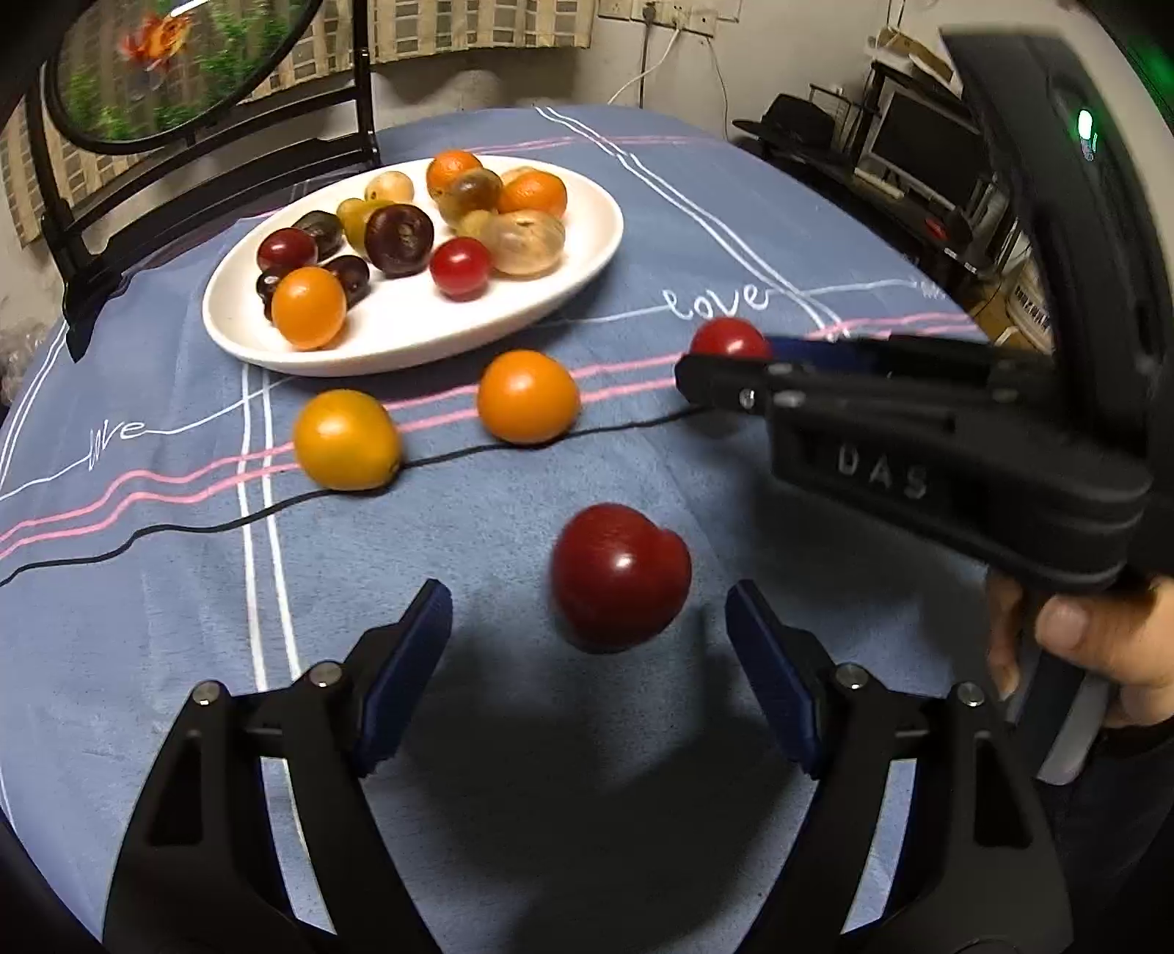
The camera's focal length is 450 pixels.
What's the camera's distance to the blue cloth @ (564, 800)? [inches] 4.1 inches
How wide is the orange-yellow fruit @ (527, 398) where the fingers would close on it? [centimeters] 3.8 centimeters
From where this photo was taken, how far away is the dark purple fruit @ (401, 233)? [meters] 0.209 meters
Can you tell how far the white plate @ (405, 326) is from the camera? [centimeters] 20.4 centimeters
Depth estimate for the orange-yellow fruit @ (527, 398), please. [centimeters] 15.8 centimeters
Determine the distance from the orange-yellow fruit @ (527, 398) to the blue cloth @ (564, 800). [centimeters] 13.3 centimeters
